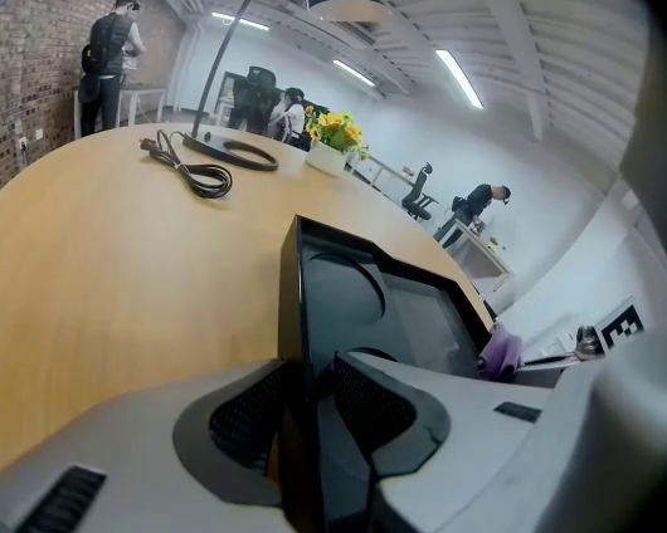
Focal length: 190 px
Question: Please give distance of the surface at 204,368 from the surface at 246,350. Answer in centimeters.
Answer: 3.0 centimeters

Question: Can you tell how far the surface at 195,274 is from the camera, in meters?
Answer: 0.131 meters

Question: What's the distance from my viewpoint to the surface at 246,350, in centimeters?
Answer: 11.5 centimeters

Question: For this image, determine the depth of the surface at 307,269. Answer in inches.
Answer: 6.1 inches

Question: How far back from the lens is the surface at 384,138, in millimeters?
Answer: 4096 millimeters

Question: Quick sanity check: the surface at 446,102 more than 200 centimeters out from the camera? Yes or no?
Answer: Yes

